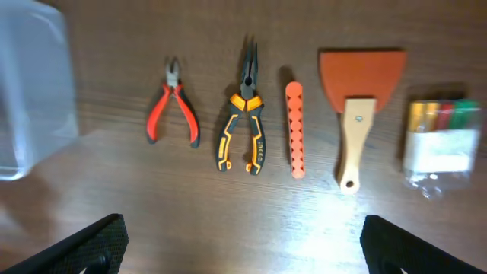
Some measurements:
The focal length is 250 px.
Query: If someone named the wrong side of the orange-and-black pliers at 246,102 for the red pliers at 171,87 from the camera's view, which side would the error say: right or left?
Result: right
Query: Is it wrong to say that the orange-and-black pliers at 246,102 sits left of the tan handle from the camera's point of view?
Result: no
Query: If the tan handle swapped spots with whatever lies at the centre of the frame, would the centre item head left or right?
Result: right
